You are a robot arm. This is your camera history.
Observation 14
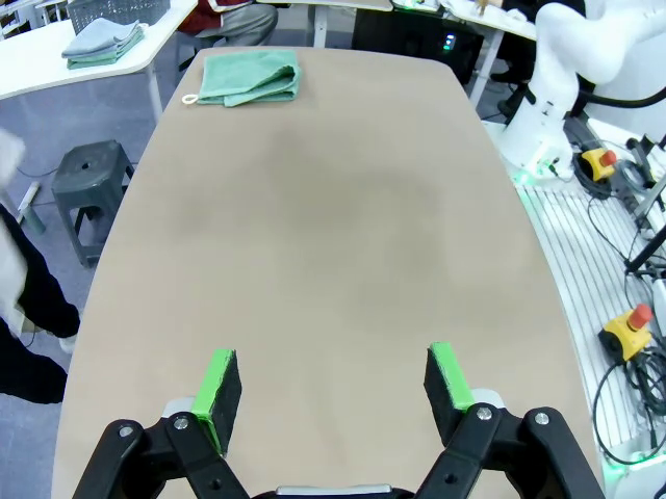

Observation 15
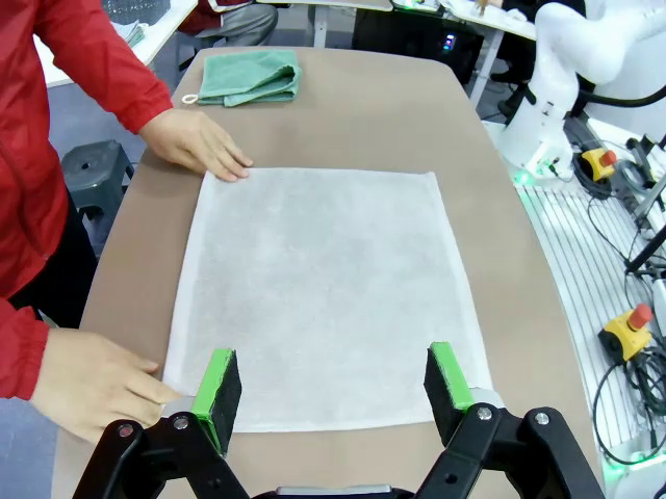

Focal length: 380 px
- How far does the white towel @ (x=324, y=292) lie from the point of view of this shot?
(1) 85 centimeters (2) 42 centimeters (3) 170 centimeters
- (2)
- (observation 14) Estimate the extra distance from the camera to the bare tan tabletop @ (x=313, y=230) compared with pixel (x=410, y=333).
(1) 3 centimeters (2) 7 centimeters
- (2)
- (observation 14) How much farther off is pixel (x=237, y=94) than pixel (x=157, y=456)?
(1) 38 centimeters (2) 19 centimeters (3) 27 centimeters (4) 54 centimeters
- (4)
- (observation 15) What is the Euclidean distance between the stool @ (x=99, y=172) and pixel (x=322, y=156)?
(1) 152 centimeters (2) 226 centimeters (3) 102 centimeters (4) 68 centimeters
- (3)
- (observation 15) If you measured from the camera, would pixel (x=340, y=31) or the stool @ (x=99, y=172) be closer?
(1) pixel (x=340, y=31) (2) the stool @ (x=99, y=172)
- (2)
